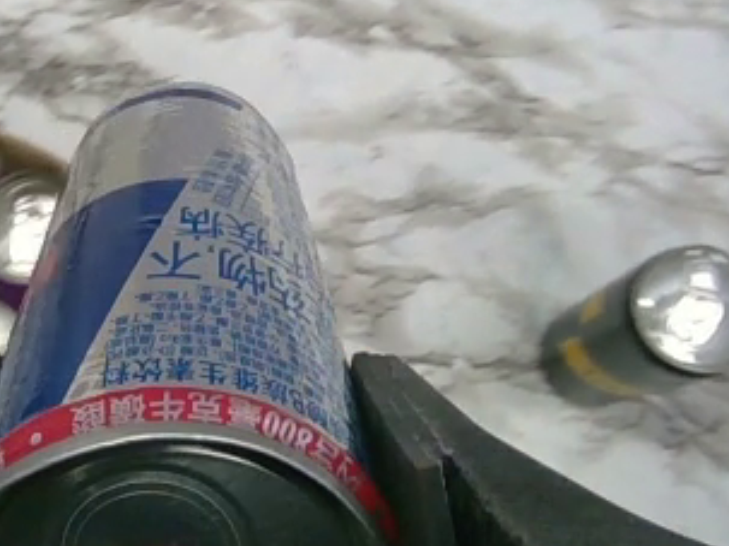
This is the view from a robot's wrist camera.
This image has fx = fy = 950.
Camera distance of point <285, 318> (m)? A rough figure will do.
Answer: 0.13 m
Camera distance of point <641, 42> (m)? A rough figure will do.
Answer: 0.61 m
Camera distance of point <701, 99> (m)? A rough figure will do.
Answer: 0.61 m
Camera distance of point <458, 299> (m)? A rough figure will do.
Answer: 0.56 m
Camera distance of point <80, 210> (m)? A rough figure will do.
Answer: 0.15 m
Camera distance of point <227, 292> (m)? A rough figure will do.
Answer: 0.12 m
